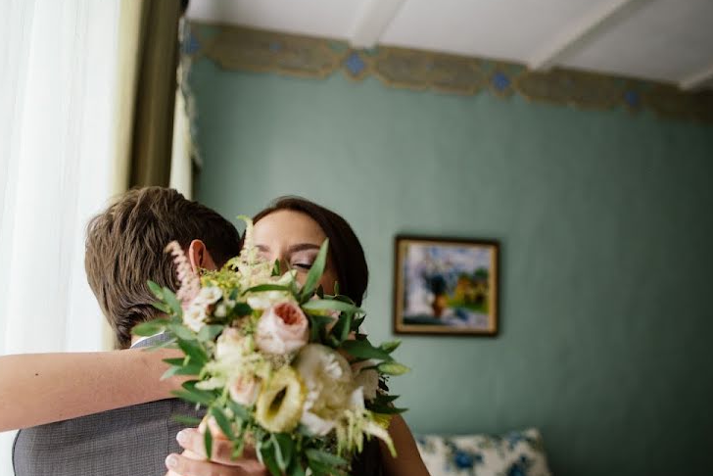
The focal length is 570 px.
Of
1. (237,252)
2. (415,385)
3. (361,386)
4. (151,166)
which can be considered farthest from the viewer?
(415,385)

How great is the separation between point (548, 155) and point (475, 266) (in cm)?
105

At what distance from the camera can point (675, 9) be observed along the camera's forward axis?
3.40 metres

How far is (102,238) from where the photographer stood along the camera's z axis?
108 cm

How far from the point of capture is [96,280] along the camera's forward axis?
43.0 inches

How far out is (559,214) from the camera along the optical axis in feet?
13.9

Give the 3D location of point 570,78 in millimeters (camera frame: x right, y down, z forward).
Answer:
(1627, -1210, 4376)

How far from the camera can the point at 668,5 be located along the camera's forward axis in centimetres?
336

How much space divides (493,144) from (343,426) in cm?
368

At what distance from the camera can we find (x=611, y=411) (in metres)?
4.19

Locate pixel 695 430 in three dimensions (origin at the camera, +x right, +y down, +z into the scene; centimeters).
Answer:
(259, 147, 435)

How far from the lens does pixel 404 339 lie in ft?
12.8

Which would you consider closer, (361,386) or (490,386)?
(361,386)

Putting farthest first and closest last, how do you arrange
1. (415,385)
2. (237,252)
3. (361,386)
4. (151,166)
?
(415,385) > (151,166) > (237,252) > (361,386)

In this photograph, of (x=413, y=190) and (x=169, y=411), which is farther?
(x=413, y=190)

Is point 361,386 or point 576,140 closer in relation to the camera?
point 361,386

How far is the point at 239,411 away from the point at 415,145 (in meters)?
3.45

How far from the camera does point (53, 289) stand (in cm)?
116

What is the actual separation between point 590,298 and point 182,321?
3.99 meters

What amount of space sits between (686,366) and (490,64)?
2759 mm

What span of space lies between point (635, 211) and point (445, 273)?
5.47 feet

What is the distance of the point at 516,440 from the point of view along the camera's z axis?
3688mm

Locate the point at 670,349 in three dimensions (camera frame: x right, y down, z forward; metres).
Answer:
(2.41, 0.86, 4.39)
